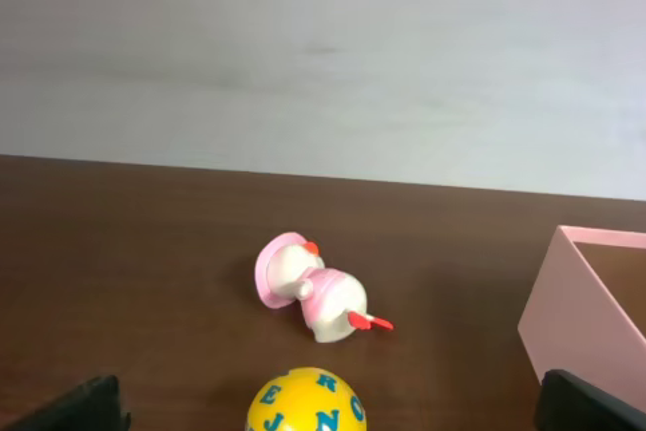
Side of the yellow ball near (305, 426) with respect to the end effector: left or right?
left

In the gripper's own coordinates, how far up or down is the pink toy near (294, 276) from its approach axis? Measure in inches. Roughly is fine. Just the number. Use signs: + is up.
-4

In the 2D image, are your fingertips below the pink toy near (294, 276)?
Yep.

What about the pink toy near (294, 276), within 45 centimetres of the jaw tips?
Yep.

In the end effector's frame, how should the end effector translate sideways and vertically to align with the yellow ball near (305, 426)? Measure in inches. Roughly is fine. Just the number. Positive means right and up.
(-1, -4)

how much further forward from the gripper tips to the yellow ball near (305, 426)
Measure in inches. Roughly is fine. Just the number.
3

